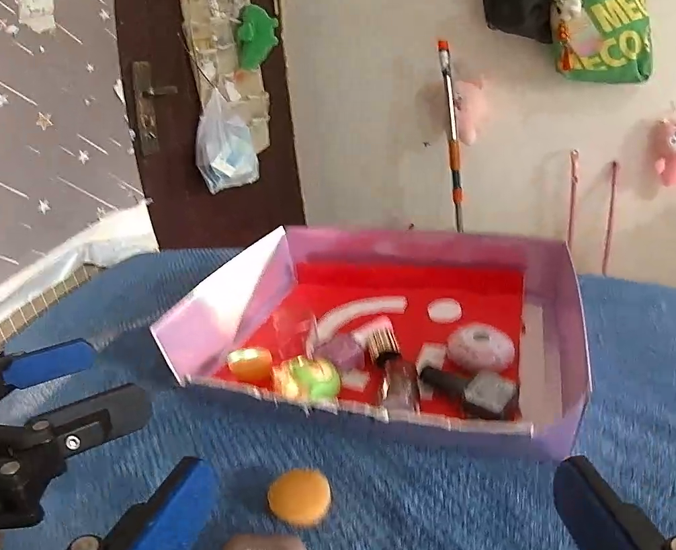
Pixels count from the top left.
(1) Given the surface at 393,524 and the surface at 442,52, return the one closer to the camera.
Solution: The surface at 393,524
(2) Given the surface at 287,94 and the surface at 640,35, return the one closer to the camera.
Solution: The surface at 640,35
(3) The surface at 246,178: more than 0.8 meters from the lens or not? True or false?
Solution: True
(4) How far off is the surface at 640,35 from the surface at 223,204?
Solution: 1.40 meters
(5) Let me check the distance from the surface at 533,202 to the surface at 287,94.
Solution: 1.02 meters
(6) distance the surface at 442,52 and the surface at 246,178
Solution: 0.73 meters
